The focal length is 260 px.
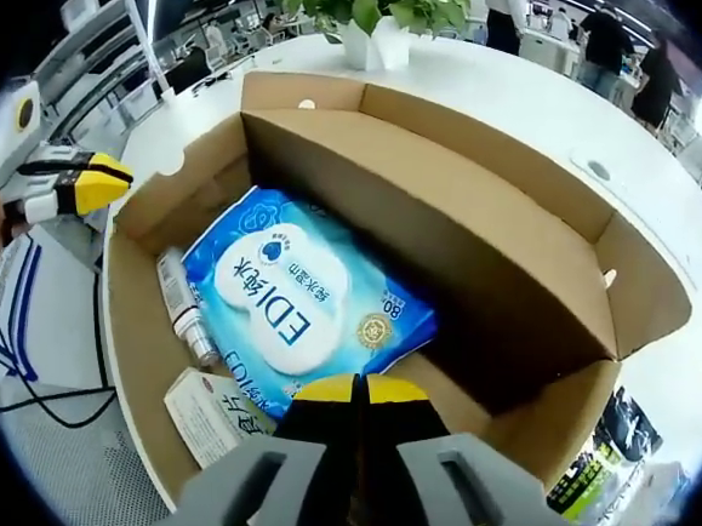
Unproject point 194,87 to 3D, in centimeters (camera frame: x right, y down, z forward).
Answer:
(-75.1, -82.5, 82.5)

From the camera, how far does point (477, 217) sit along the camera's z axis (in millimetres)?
92

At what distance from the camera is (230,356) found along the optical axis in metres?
0.134

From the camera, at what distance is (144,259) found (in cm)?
17.6

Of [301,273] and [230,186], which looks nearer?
[301,273]

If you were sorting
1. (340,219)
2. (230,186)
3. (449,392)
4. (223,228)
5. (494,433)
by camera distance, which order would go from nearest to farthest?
(494,433), (449,392), (340,219), (223,228), (230,186)

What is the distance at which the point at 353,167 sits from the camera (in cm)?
11.4

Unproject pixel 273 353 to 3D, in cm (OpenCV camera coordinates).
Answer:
(-4.3, 5.0, 13.1)

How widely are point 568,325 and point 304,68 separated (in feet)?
2.411

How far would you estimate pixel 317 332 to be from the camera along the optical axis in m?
0.132

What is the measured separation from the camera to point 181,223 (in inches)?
7.87

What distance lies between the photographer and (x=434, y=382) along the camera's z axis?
13.4 cm

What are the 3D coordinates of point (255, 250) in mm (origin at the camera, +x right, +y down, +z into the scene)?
(-66, -9, 168)

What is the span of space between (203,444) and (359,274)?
0.396 ft

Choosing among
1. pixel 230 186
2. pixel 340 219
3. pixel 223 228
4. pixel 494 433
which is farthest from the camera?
pixel 230 186

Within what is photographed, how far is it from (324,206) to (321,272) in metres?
0.045

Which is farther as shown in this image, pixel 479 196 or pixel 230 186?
pixel 230 186

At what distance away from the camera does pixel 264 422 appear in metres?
0.112

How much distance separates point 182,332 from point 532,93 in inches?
25.02

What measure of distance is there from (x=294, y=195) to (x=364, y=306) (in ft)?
0.340

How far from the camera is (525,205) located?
14.2 cm

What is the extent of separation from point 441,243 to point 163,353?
0.564 ft

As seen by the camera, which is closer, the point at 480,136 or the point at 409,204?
the point at 409,204
